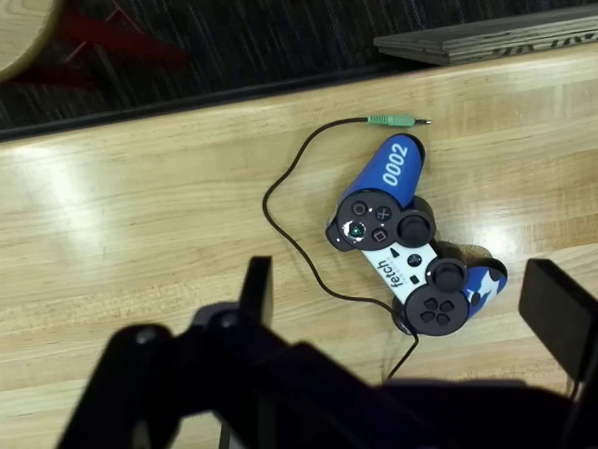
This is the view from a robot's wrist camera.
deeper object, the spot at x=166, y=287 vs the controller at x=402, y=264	the spot at x=166, y=287
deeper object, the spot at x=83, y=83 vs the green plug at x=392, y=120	the spot at x=83, y=83
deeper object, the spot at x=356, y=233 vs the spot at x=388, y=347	the spot at x=388, y=347
